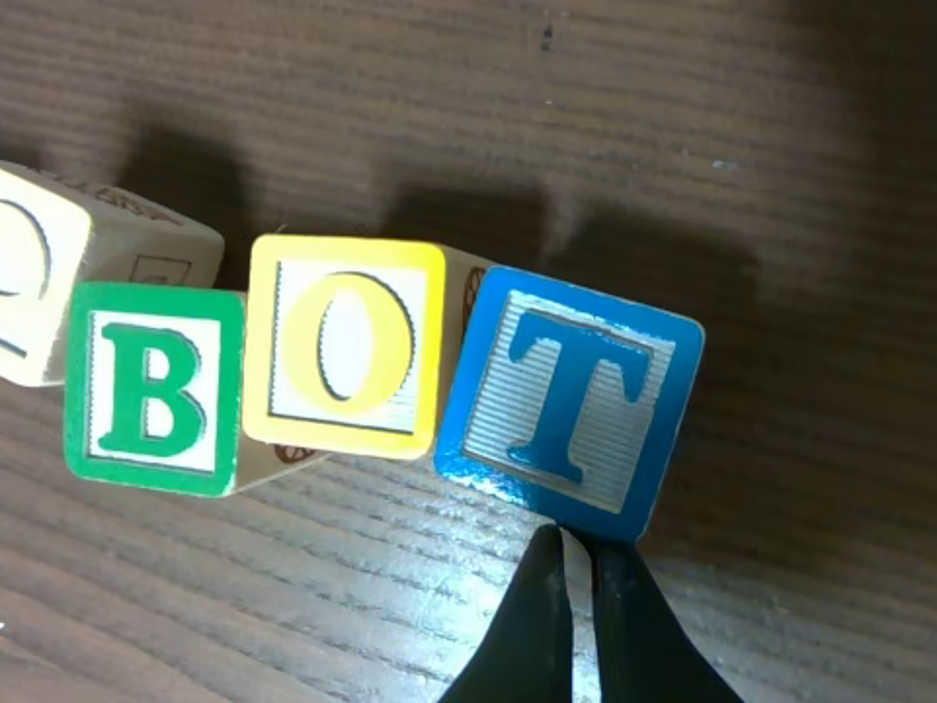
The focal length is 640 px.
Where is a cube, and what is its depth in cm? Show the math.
Pixel: (151, 416)
Opposite edges: (191, 493), (204, 291)
Apparent span = sqrt((204 - 191)**2 + (493 - 291)**2) = 202 px
Actual span ~ 3.0 cm
Depth = focal length * actual span / apparent span = 640 * 3.0 / 202 = 9.5 cm
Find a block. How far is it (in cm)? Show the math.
Pixel: (580, 360)
Opposite edges: (457, 372), (674, 436)
Apparent span = sqrt((674 - 457)**2 + (436 - 372)**2) = 226 px
Actual span ~ 3.0 cm
Depth = focal length * actual span / apparent span = 640 * 3.0 / 226 = 8.5 cm
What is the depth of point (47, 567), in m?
0.134
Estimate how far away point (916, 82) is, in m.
0.101
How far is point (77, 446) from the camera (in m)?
0.096
